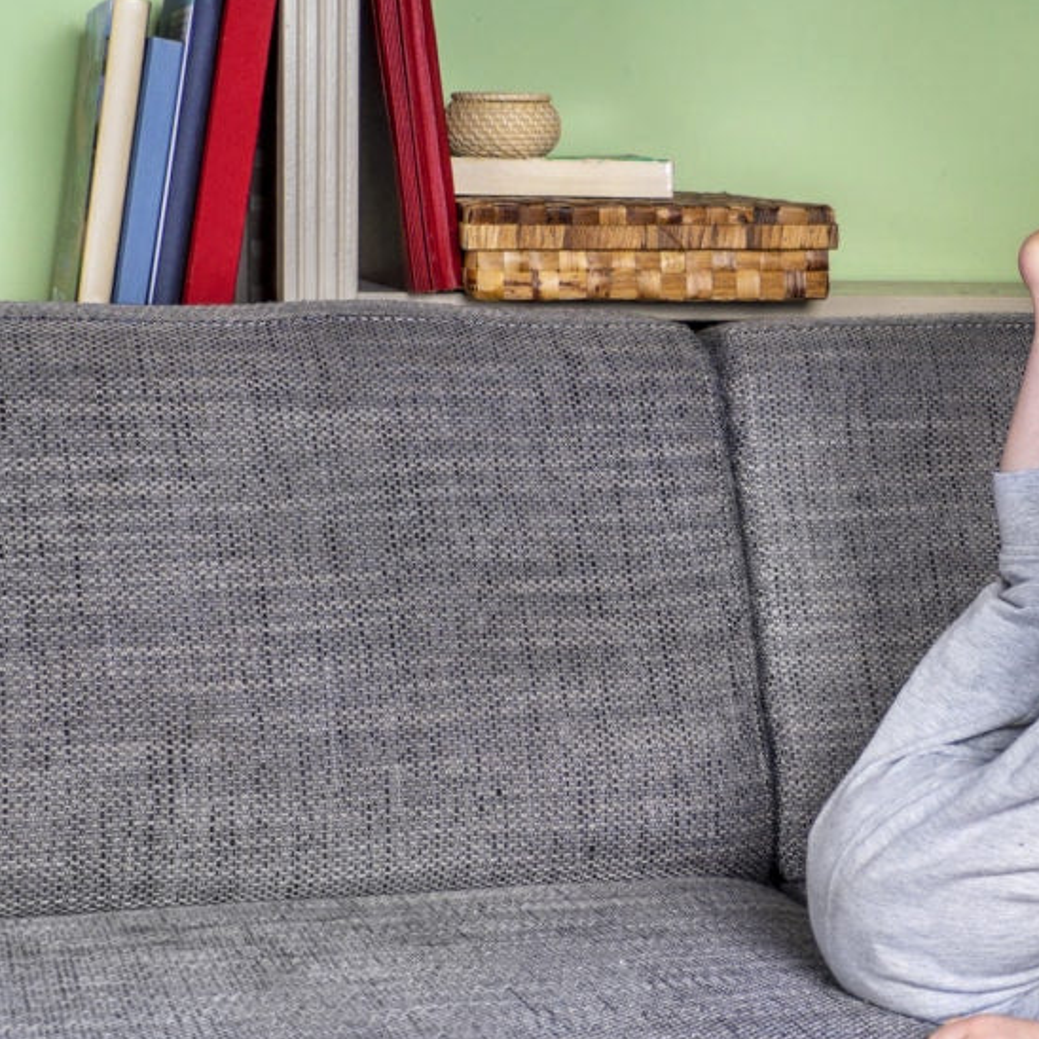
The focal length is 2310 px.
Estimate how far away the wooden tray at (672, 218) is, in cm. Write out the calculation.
Edge pixels: (457, 225), (834, 220)
True size ~ 33.0 cm
Apparent size = sqrt((834 - 457)**2 + (225 - 220)**2) = 377 px
Distance from the camera = focal length * true size / apparent size = 2310 * 33.0 / 377 = 202.2 cm
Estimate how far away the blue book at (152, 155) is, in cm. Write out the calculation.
Edge pixels: (167, 39), (130, 304)
True size ~ 22.4 cm
Apparent size = sqrt((167 - 130)**2 + (304 - 39)**2) = 268 px
Distance from the camera = focal length * true size / apparent size = 2310 * 22.4 / 268 = 193.1 cm
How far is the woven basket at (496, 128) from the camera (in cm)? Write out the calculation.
Edge pixels: (446, 125), (561, 125)
True size ~ 10.3 cm
Apparent size = 561 - 446 = 115 px
Distance from the camera = focal length * true size / apparent size = 2310 * 10.3 / 115 = 206.9 cm
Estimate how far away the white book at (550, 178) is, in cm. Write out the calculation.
Edge pixels: (452, 178), (674, 178)
True size ~ 19.8 cm
Apparent size = 674 - 452 = 222 px
Distance from the camera = focal length * true size / apparent size = 2310 * 19.8 / 222 = 206.0 cm
